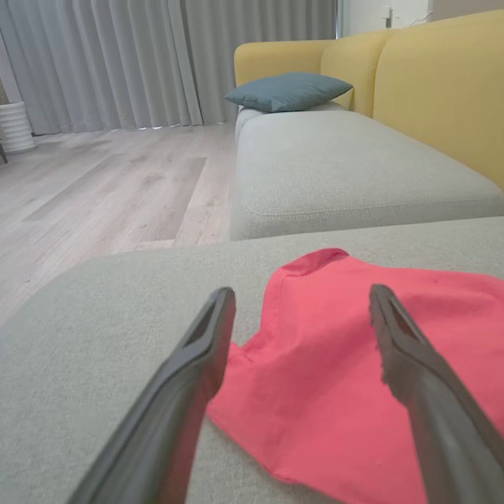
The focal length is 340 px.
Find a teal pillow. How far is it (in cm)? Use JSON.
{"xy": [292, 92], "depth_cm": 158.0}
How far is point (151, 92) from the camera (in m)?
3.302
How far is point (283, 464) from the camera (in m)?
0.188
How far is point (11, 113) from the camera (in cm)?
255.3
